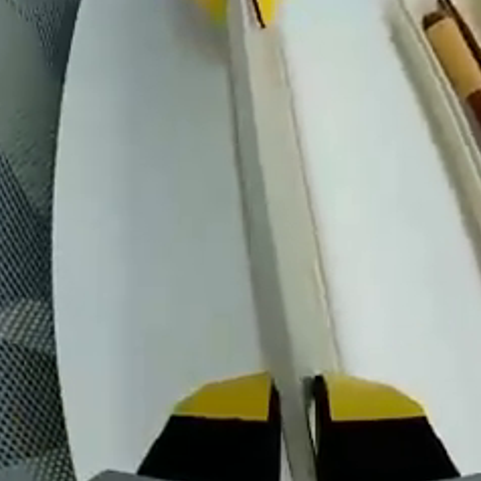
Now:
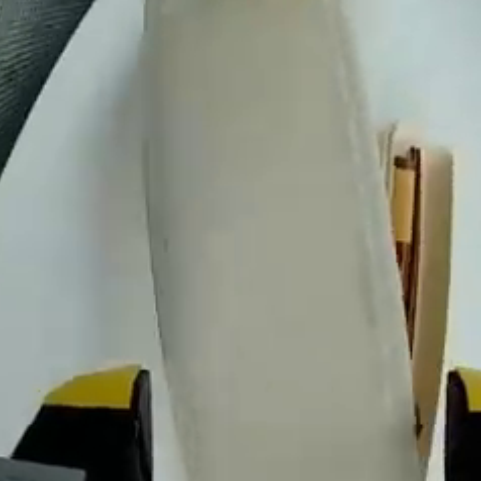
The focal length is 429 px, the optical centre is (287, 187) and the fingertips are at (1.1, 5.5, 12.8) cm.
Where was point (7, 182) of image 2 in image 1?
[61, 245]
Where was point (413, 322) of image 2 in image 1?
out of view
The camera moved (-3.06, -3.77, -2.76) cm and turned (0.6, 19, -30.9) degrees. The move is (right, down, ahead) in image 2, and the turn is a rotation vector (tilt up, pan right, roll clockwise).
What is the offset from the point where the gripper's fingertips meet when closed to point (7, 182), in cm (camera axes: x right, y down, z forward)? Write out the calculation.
In image 1: (61, 245)
Lens distortion: large, but it mostly cancels out here
Without the rotation = (61, 245) rotated by (-0.6, -19, 30.9) degrees = (-161, 61)
Disparity in x = -161 - 7 = -168 px
Pixels from centre = -161 - 287 = -448 px
Depth = (focal length × move right - pixels from centre × move ahead) / disparity = (429 × (-3.06) - (-448) × (-2.76)) / (-168) = (-1312.74 - 1236.48) / (-168) = -2549.22 / (-168) = 15.2 cm
Right of the camera ≈ -11.8 cm
Down from the camera ≈ -0.2 cm
From the fingertips = (right, down, depth) - fingertips = (-11.8, -0.2, 15.2) - (1.1, 5.5, 12.8) = (-12.9, -5.7, 2.4) cm
Between the fingers? no
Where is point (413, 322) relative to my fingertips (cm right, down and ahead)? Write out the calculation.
In image 1: out of view, so can't triangulate
Depth by eye ≈ 22.0 cm
Right of the camera ≈ 6.9 cm
Down from the camera ≈ 7.4 cm
From the fingertips = (right, down, depth) - fingertips = (6.9, 7.4, 22.0) - (1.1, 5.5, 12.8) = (5.8, 1.9, 9.2) cm
Between the fingers? no
